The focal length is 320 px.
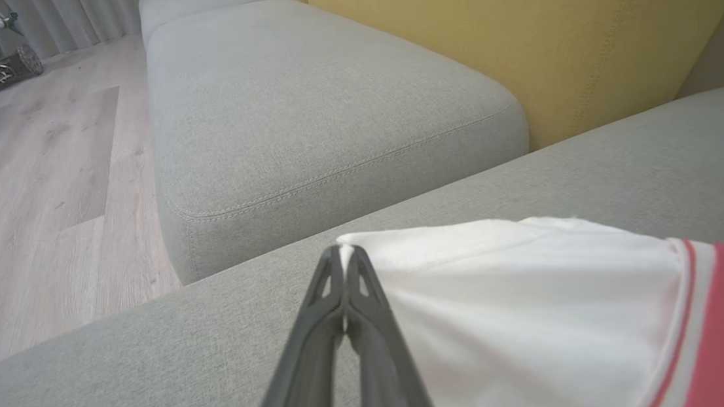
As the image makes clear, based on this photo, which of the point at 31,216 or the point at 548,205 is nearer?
the point at 548,205

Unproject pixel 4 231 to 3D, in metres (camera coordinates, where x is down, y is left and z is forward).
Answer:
(0.077, 1.058, 0.841)

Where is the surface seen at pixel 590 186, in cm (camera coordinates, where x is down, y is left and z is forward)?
(-1.4, -19.2, 27.9)

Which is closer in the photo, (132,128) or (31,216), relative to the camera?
(31,216)

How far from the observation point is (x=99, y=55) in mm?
2230

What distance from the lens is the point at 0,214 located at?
90.2cm

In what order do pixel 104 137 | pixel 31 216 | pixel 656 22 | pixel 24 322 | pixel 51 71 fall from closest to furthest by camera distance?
pixel 656 22 → pixel 24 322 → pixel 31 216 → pixel 104 137 → pixel 51 71

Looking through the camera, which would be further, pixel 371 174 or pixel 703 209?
pixel 371 174

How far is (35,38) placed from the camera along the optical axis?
2298 millimetres

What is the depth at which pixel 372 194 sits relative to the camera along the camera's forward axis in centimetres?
41.0

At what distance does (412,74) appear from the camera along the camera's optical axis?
1.700 ft

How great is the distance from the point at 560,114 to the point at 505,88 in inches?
3.71

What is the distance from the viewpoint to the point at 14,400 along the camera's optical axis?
176mm

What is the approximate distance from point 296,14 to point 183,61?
378 millimetres

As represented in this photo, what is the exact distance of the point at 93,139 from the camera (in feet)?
4.057

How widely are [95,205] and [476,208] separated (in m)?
1.096

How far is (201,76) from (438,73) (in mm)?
418

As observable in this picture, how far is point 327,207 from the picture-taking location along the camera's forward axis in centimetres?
38.9

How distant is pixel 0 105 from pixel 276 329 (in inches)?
102.82

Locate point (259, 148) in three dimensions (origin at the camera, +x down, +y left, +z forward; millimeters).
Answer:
(-68, 127, 397)

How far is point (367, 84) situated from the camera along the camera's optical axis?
491 millimetres

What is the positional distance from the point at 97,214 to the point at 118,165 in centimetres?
26.2

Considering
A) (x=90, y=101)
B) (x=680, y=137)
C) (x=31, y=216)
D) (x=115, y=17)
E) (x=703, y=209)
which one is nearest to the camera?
(x=703, y=209)
